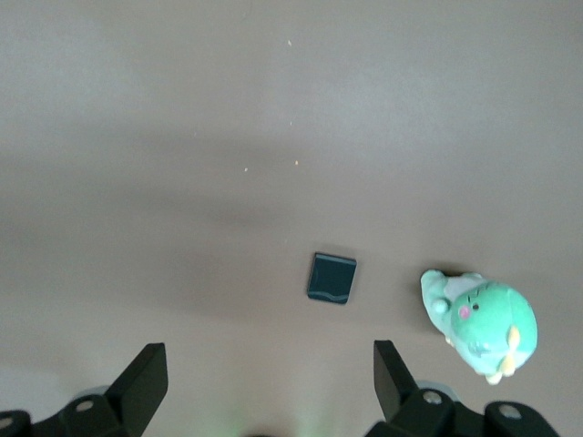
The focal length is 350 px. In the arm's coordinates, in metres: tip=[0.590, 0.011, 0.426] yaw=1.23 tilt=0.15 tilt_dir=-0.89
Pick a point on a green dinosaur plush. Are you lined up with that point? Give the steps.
Green dinosaur plush: at (483, 316)
Spot straight below the gripper: (304, 192)
Gap right in the picture ≈ 0.234 m
Gap up in the picture ≈ -0.134 m
Picture right, in the arm's axes = (cos(yaw), sin(yaw)) = (cos(1.23), sin(1.23)) = (0.334, 0.942)
Picture up, in the arm's axes = (-sin(yaw), cos(yaw)) = (-0.942, 0.334)
Move = gap right · picture right + gap up · picture up = 0.234 · (0.334, 0.942) + (-0.134) · (-0.942, 0.334) = (0.204, 0.176) m
New position = tip + move = (0.590, 0.011) + (0.204, 0.176) = (0.794, 0.187) m
Distance to move = √(0.204² + 0.176²) = 0.269 m
Lined up (within 0.02 m)? 0.269 ≥ 0.02, so no
